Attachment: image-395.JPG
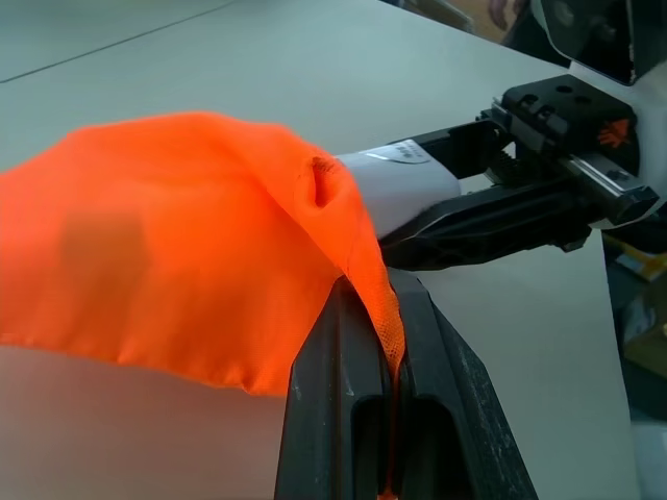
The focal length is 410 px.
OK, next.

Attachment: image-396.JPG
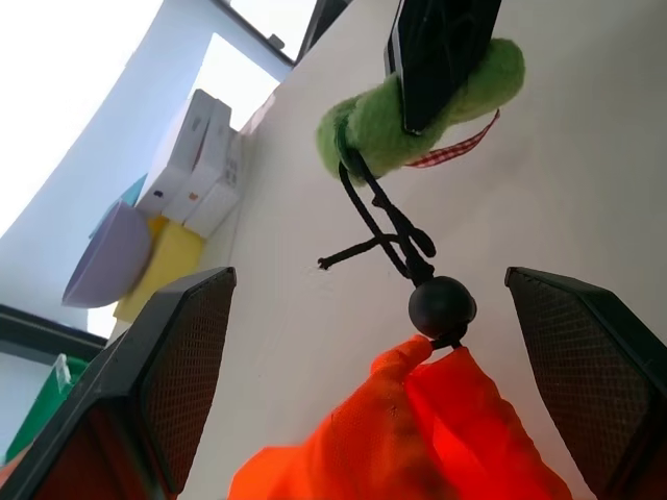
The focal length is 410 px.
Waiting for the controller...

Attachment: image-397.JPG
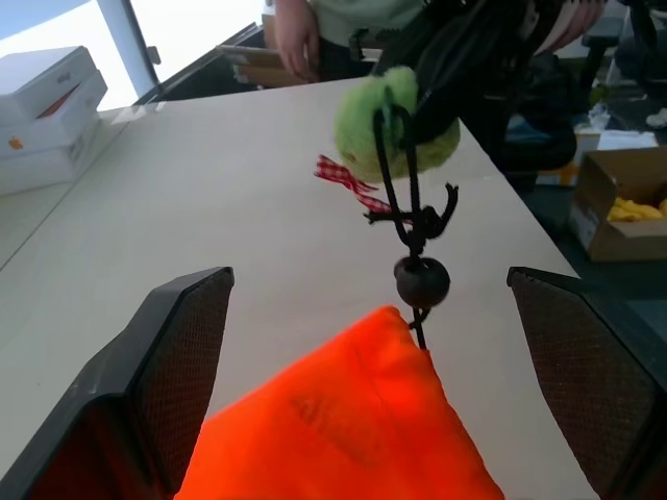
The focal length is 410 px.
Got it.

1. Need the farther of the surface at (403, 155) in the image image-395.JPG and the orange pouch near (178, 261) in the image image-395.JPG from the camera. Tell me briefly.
The surface at (403, 155) in the image image-395.JPG, I'd say.
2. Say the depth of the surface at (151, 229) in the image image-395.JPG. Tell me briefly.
Around 11.7 centimetres.
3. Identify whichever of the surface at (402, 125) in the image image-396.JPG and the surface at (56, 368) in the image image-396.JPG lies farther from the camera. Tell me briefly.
The surface at (56, 368) in the image image-396.JPG is more distant.
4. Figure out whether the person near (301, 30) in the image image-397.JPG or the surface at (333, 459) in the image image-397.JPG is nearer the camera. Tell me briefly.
The surface at (333, 459) in the image image-397.JPG is closest.
